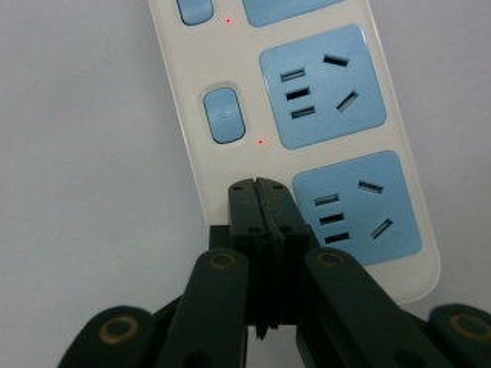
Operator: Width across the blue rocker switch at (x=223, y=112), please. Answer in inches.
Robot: That'd be about 0.4 inches.
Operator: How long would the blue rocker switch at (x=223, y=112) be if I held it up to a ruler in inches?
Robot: It's about 0.7 inches long.
